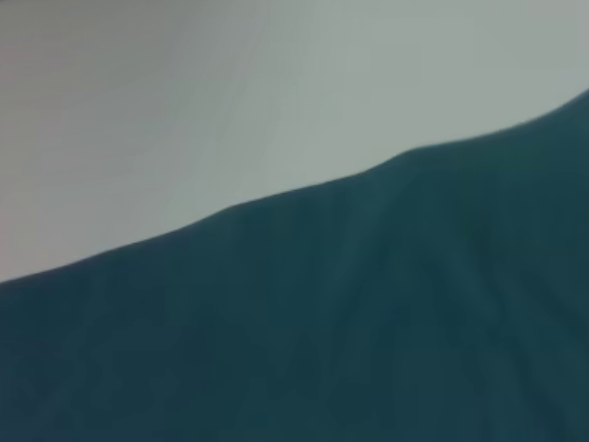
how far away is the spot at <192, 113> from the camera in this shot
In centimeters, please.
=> About 61.6 centimeters.
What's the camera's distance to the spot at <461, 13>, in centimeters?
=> About 56.3 centimeters.
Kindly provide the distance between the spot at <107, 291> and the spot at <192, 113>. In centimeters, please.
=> About 14.7 centimeters.
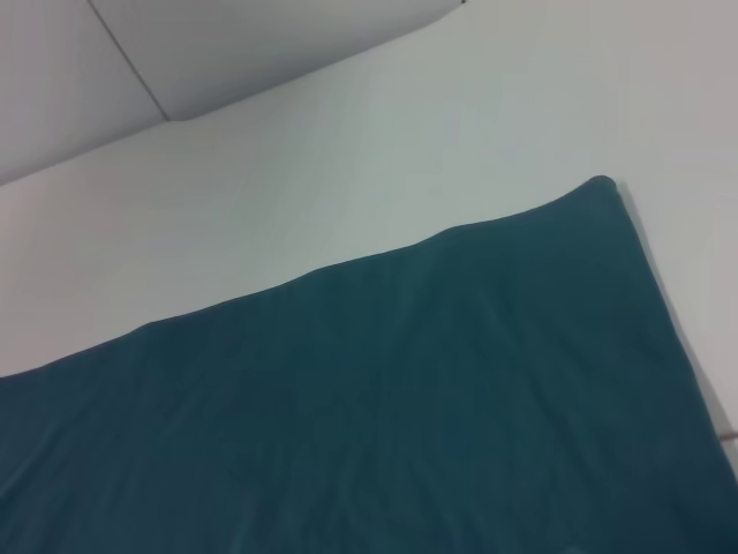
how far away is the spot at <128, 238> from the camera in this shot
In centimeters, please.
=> About 68.2 centimeters.
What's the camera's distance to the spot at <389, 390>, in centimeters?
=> About 39.4 centimeters.
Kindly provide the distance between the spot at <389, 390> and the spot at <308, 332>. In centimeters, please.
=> About 8.9 centimeters.
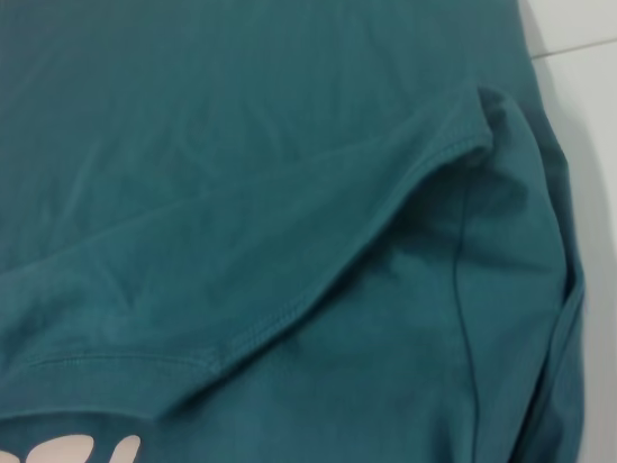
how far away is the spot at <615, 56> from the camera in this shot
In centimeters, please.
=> About 28.7 centimeters.
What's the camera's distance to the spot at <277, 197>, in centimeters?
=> About 30.9 centimeters.
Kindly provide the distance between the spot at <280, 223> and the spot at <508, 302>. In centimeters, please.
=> About 10.5 centimeters.
